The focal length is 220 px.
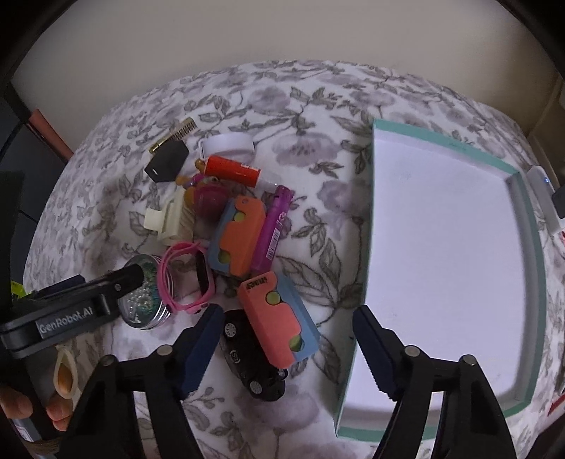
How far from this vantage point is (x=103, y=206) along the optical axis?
0.845ft

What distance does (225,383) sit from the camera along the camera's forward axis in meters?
0.154

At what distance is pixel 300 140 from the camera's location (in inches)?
9.18

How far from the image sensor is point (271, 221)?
7.18 inches

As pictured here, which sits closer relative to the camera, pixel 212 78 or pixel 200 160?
pixel 200 160

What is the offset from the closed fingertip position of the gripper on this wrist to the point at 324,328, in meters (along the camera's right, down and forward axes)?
(0.029, 0.026, 0.032)

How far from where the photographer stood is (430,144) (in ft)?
0.636

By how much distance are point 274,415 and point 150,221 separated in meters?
0.215

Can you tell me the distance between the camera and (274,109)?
263mm

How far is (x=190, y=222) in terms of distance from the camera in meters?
0.200

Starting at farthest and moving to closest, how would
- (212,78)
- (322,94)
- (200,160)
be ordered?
1. (212,78)
2. (322,94)
3. (200,160)

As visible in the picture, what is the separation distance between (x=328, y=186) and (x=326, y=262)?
0.255ft

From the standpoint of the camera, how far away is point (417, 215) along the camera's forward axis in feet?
0.590

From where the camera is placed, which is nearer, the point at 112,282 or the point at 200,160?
the point at 112,282

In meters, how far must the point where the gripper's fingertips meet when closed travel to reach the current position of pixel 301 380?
0.071

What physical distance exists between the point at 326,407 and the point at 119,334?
227mm

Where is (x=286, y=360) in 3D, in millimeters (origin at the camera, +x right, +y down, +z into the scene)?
(0, 76, 134)

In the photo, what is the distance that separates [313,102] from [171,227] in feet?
0.821

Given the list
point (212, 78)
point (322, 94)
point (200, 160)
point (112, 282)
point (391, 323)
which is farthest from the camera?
point (212, 78)

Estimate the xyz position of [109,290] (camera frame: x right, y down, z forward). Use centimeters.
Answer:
(-9.5, 2.2, 8.7)

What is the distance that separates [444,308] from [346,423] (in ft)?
0.412

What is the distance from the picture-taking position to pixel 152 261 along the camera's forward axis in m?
0.174

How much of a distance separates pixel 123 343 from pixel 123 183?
0.240 metres

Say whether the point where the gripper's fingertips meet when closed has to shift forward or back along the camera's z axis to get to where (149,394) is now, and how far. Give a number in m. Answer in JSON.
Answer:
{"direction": "back", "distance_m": 0.082}

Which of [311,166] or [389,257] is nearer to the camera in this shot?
[389,257]

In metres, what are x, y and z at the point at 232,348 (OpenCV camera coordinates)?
(-0.037, 0.070, 0.138)

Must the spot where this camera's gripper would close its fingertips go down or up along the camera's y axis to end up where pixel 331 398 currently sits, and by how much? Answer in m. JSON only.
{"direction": "down", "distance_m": 0.082}
